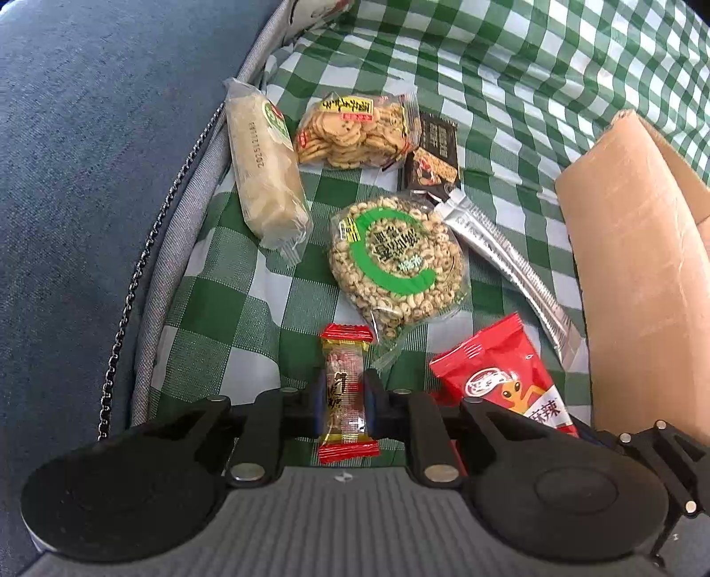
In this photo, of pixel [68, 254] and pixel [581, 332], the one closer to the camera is pixel [68, 254].
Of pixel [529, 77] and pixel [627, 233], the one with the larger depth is pixel [529, 77].
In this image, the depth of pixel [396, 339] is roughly 19 centimetres.
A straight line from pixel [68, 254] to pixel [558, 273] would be 33 centimetres long.
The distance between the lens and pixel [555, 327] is 21 centimetres.
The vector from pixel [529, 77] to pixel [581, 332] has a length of 36 centimetres.
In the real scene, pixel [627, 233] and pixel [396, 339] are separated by 21 centimetres, point to point.
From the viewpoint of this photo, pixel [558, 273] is 25 centimetres away.
